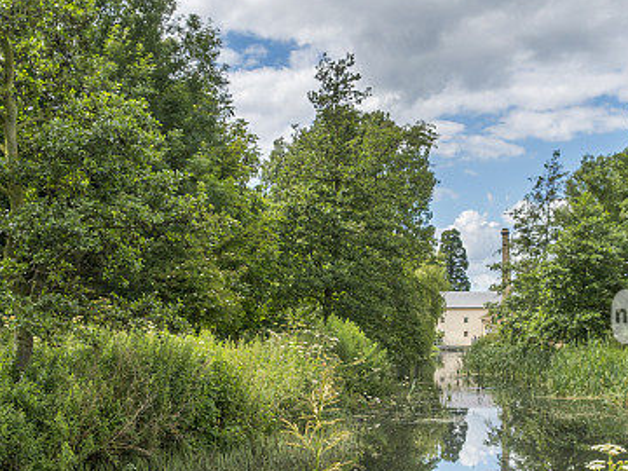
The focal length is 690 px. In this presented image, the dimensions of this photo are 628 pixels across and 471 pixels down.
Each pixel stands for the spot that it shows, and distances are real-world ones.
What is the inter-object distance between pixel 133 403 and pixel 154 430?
20.6 inches

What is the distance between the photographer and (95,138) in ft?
33.5

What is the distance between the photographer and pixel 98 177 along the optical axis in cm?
1074

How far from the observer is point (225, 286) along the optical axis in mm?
16377

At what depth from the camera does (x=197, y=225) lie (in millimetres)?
11827

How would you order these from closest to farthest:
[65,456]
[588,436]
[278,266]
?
[65,456] < [588,436] < [278,266]

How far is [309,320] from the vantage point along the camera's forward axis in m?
20.3

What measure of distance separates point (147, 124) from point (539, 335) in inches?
690

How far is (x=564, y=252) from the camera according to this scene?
25649 millimetres

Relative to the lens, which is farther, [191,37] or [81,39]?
[191,37]

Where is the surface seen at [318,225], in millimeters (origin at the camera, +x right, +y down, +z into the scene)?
(113, -232, 21835)

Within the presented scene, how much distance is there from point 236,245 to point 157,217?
949 cm

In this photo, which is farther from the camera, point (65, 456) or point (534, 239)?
point (534, 239)

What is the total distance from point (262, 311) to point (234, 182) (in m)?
7.66

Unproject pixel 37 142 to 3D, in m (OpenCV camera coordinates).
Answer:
(-4.15, -1.36, 10.42)

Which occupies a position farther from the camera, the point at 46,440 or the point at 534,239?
the point at 534,239

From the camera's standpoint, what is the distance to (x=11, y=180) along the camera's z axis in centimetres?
1089

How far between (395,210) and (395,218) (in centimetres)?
118

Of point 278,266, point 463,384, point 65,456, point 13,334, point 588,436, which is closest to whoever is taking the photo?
point 65,456

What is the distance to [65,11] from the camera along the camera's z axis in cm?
1037

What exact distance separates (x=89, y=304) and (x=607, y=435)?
10527 mm

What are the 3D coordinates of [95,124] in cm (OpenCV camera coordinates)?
(-319, -157, 1017)

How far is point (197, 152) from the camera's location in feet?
81.6
